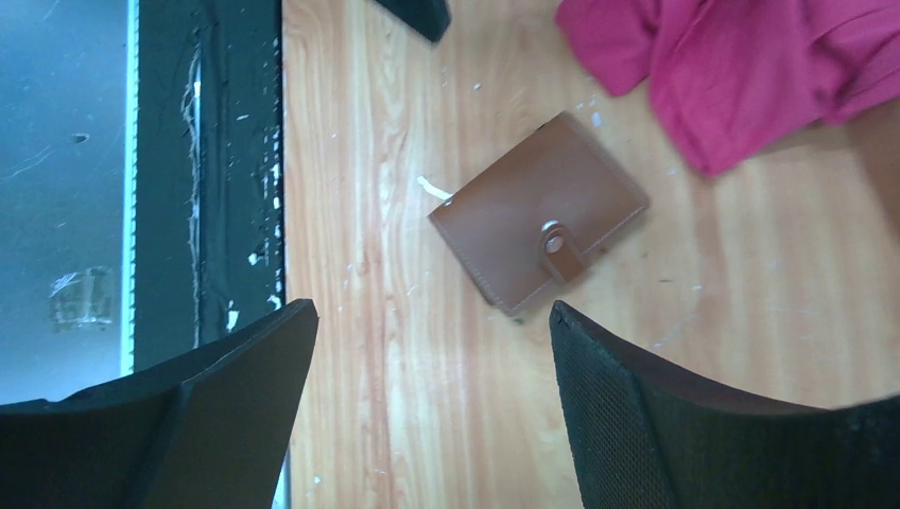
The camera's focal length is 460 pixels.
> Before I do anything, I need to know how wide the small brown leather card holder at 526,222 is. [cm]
It measures about 10.6 cm.
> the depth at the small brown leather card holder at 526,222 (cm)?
It's roughly 26.6 cm from the lens.
